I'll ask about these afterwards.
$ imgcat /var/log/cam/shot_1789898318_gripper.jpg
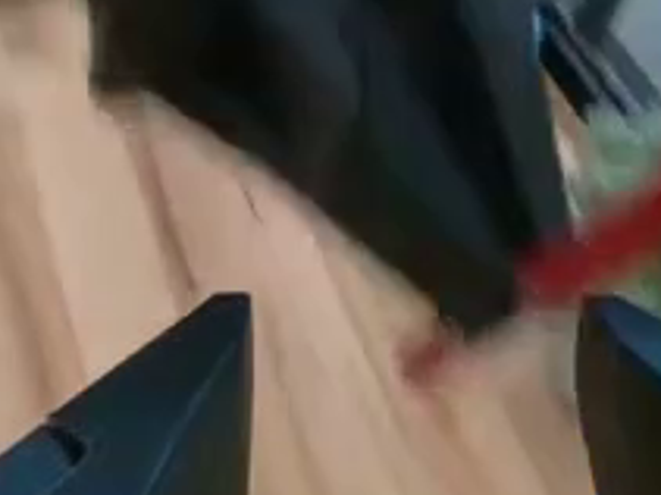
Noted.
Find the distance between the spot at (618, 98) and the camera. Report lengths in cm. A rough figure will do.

55 centimetres

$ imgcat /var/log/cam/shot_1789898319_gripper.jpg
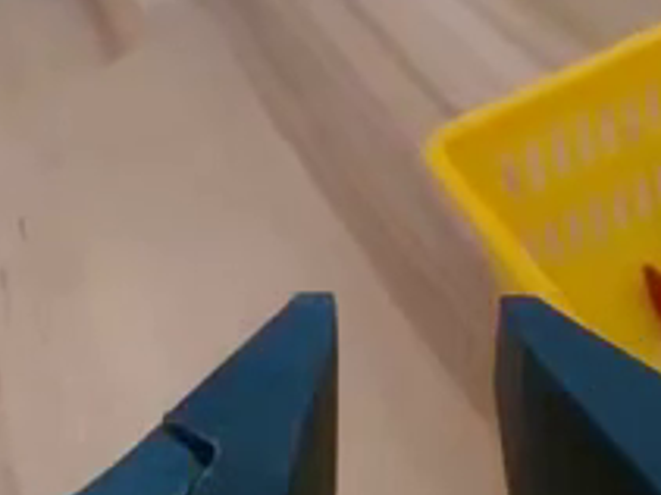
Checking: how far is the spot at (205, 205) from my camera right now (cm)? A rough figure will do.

33 centimetres

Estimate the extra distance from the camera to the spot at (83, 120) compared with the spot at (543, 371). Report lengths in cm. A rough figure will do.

28 centimetres

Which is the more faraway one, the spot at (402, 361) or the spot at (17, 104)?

the spot at (17, 104)

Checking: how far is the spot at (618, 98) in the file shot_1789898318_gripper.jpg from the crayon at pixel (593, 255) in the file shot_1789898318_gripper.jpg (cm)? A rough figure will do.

45 centimetres

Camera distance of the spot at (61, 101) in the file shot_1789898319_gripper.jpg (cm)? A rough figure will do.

38 centimetres

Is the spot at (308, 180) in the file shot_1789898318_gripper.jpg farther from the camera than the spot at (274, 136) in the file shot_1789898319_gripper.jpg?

nope

